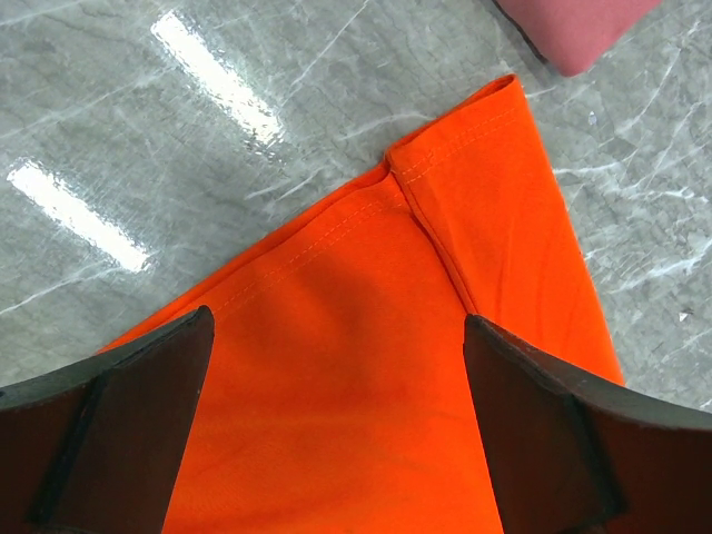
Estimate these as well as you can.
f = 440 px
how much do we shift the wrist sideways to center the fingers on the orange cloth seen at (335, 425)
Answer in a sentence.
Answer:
Laterally, the orange cloth lies away from the gripper tips by 5 mm to the left.
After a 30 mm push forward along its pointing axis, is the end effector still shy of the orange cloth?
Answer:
No.
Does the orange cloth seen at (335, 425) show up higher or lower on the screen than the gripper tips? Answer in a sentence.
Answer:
The orange cloth seen at (335, 425) is lower in the 2D image.
